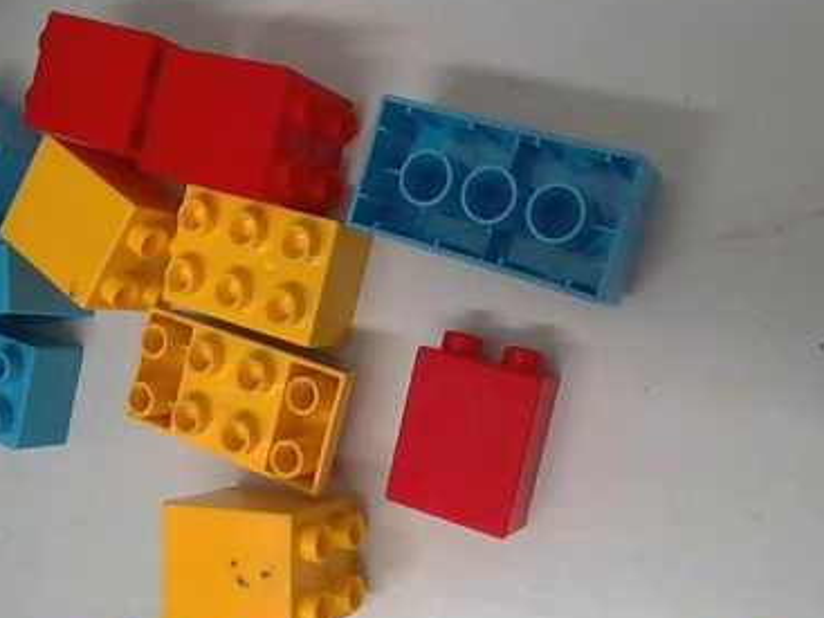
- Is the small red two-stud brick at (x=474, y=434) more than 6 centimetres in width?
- No.
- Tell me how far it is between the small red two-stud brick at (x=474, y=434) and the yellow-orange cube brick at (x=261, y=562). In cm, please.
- 5.9 centimetres.
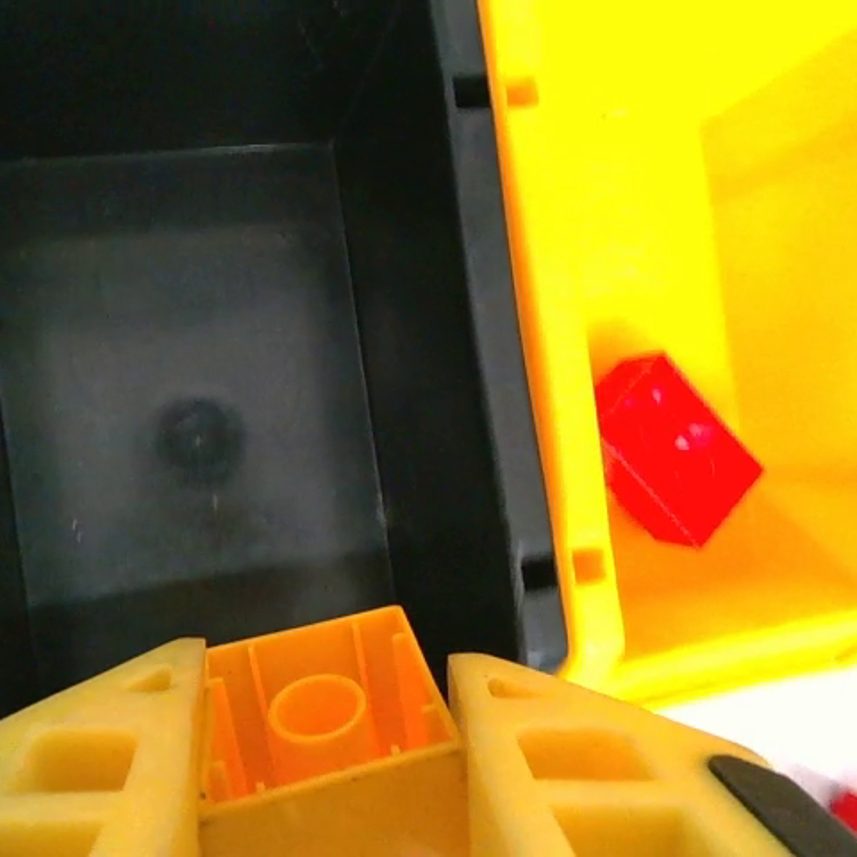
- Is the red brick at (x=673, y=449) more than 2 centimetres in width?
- Yes.
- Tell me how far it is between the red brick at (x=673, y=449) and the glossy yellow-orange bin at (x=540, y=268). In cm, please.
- 9.5 centimetres.
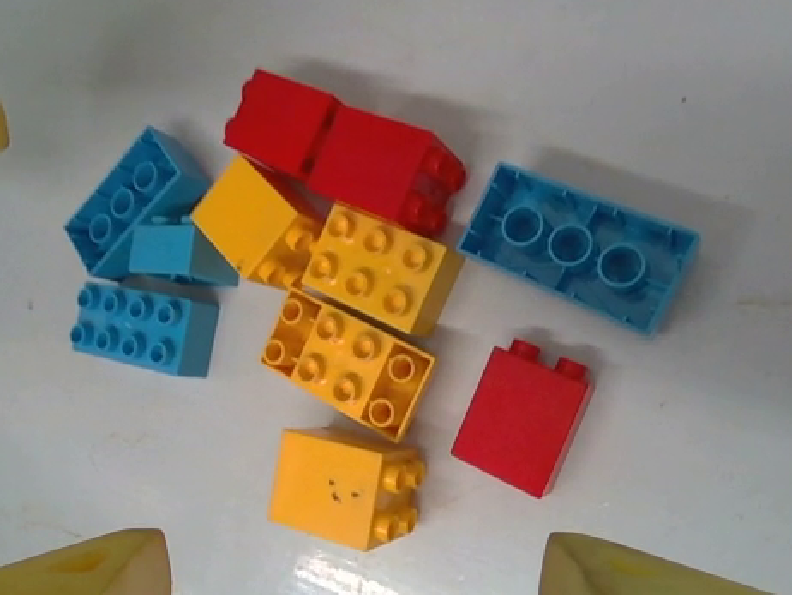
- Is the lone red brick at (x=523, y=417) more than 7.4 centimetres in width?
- No.
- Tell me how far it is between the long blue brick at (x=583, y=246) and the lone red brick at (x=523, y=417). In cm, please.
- 5.6 centimetres.
